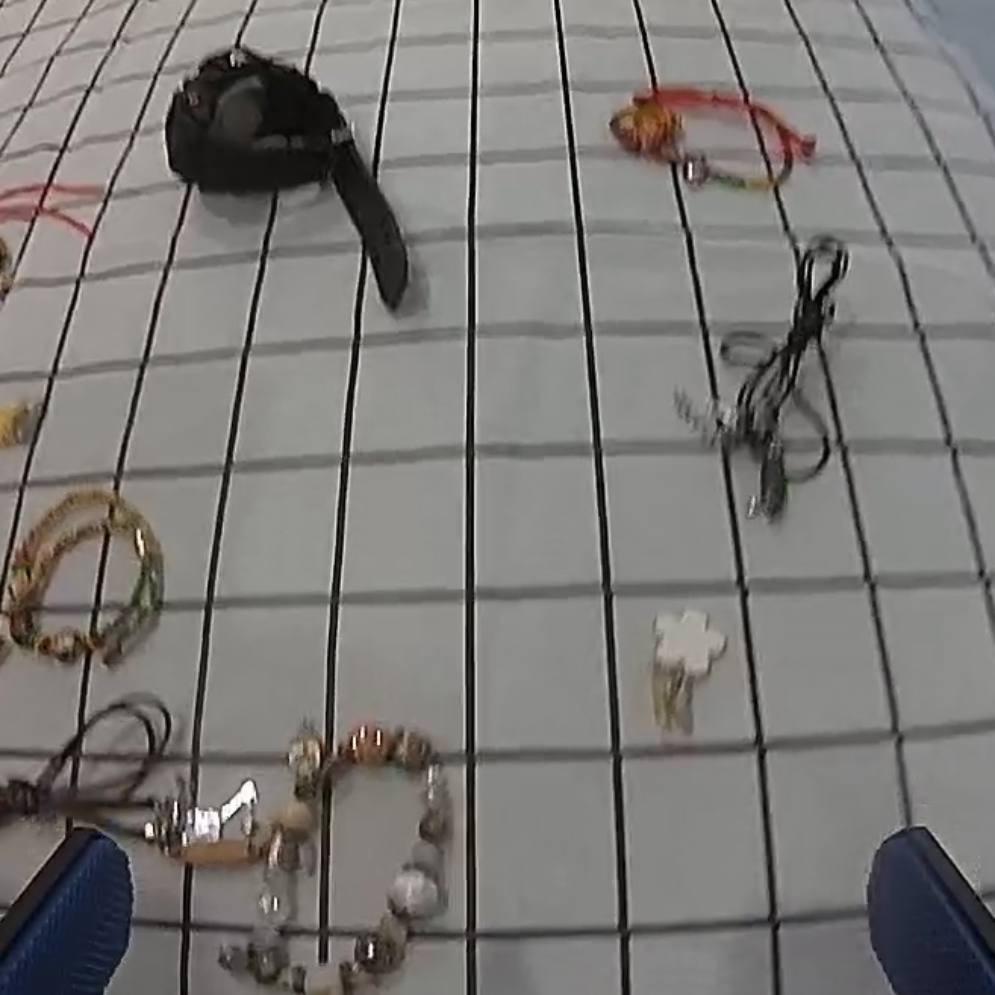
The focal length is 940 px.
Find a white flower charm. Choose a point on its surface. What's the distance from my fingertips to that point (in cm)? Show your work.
Where the fingertips would meet: pixel (504, 866), depth ≈ 12.9 cm
White flower charm: pixel (685, 641), depth ≈ 25.5 cm
Forward = object depth - fingertip depth = 25.5 - 12.9 = 12.6 cm
Right of the fingertips ≈ 5.1 cm
Down from the fingertips ≈ -2.8 cm
Distance = √(forward² + right² + down²) = √(12.6² + 5.1² + (-2.8)²) = 13.9 cm
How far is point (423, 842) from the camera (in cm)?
23.9
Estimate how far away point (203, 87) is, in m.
0.296
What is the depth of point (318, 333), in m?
0.308
